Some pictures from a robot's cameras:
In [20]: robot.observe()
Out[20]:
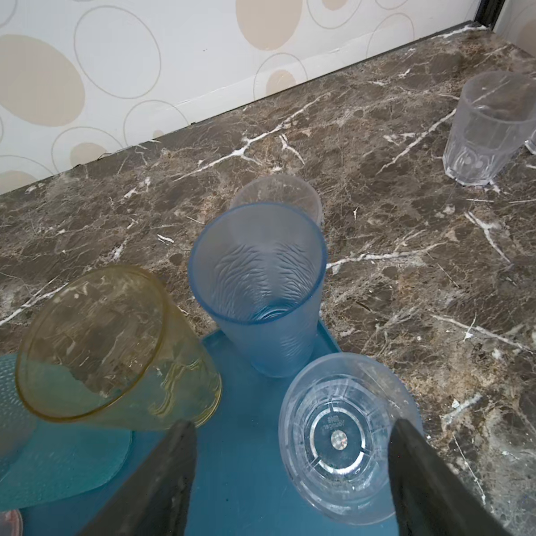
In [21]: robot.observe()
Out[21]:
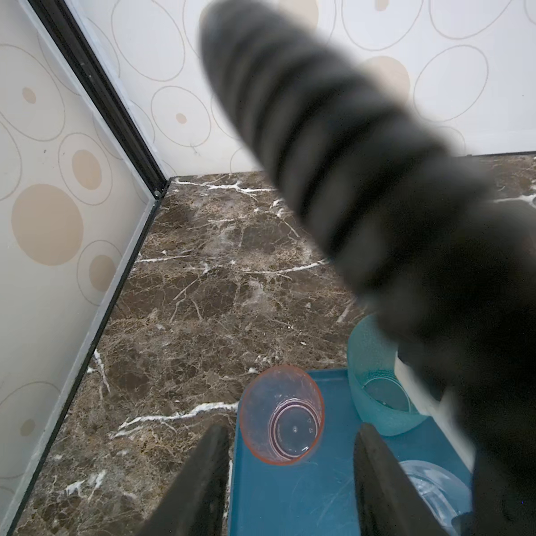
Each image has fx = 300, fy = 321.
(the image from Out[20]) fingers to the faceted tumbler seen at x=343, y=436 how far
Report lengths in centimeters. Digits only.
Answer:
18.3
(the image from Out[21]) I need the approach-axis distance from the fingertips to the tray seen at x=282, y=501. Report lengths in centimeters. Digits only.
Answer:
10.2
